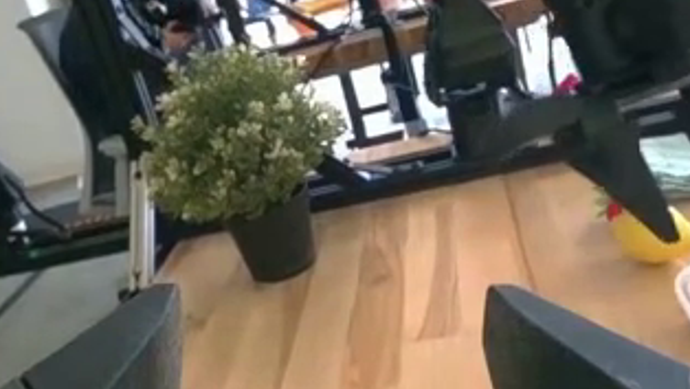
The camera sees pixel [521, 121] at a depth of 395 mm.
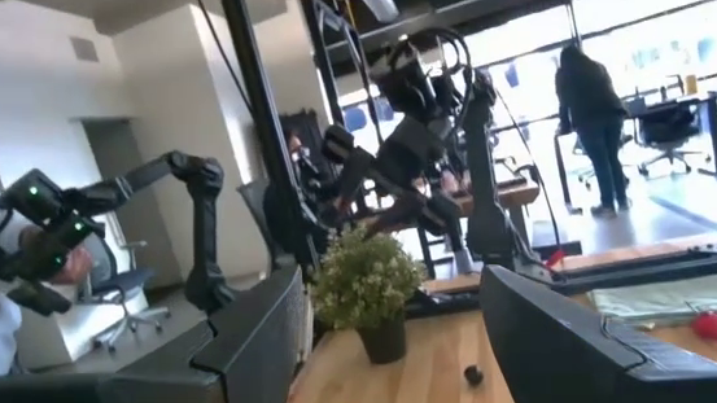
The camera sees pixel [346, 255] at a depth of 625 mm.
